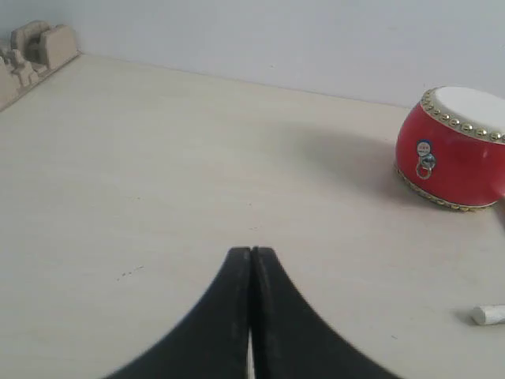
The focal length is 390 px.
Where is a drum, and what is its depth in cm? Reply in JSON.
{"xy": [455, 150], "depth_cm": 40.3}
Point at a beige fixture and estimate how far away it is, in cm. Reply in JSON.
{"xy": [35, 50], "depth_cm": 60.6}
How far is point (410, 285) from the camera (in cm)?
34.6
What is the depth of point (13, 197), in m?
0.372
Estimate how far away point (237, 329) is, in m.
0.074
